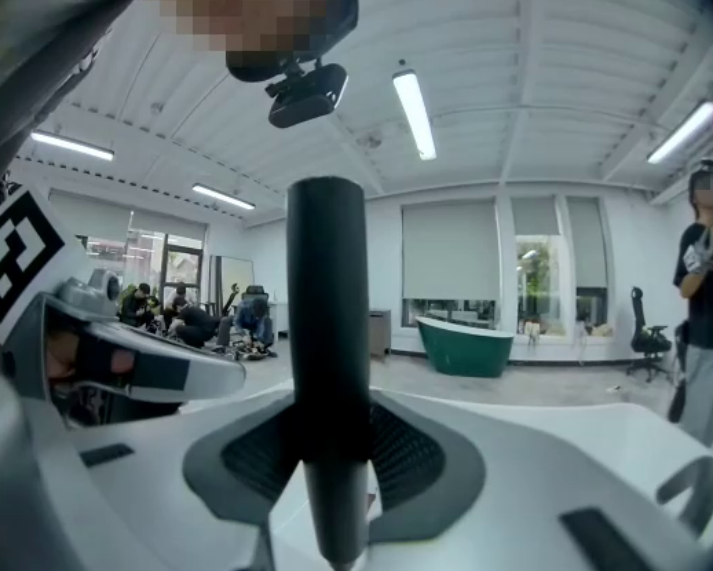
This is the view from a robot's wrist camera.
Query: Camera-to-point at <410, 350> range?
A: 3.10 meters
B: 5.91 meters
Result: A
Query: How far away does the point at <264, 116> sit from the point where this was shot?
A: 3.49 meters
B: 1.69 meters
C: 7.19 meters
Result: B
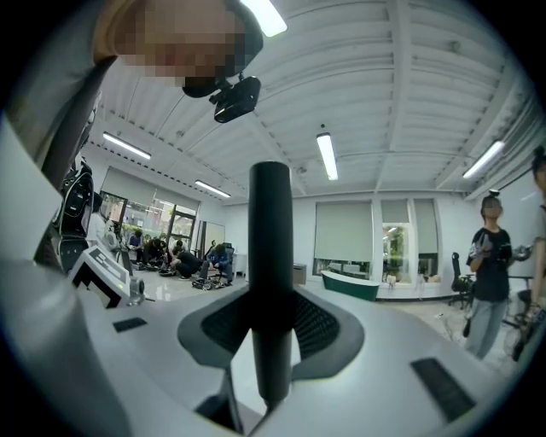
Query: Camera-to-point at <308, 228> range?
A: 5.18 meters
B: 3.52 meters
Result: B
Query: How far away does the point at <244, 262> sit from the point where this was shot?
A: 2.03 meters
B: 3.96 meters
Result: B
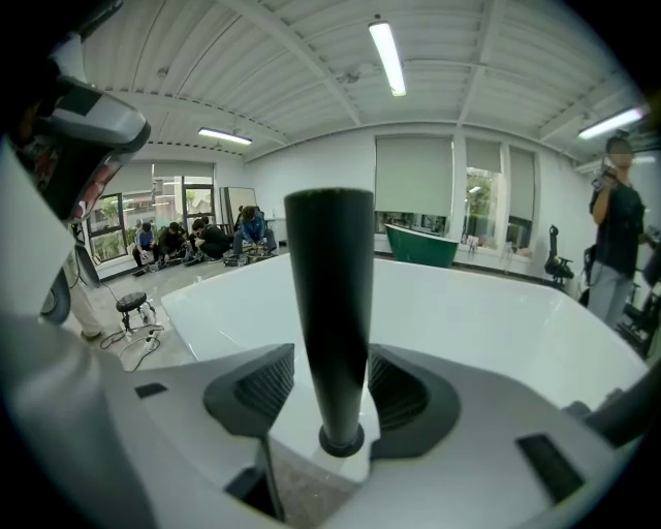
Query: Camera-to-point at <320, 138> range?
A: 2.94 meters
B: 16.91 meters
C: 5.27 meters
D: 9.44 meters
Result: A
Query: How far away does the point at <194, 330> sit from the point where this was shot?
A: 0.89 meters
B: 0.28 meters
C: 0.61 meters
D: 0.42 meters
Result: B
